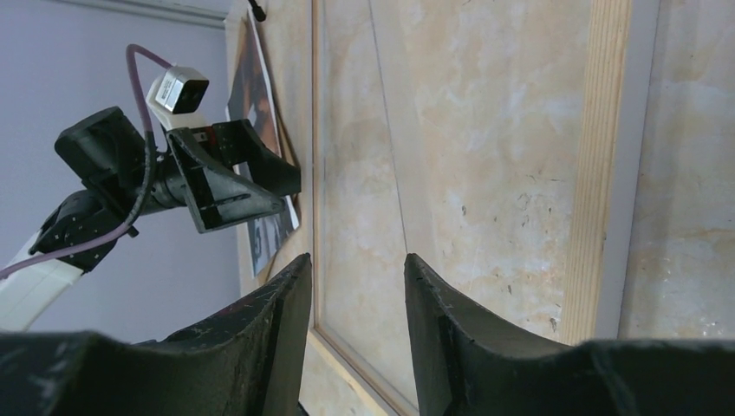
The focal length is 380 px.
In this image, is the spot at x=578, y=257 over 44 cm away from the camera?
no
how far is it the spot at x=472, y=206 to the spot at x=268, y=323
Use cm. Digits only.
17.9
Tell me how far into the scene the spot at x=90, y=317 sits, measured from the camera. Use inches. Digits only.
31.0
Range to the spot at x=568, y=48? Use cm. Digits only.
17.7
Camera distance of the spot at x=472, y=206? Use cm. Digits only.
23.6
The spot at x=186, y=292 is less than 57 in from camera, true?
yes
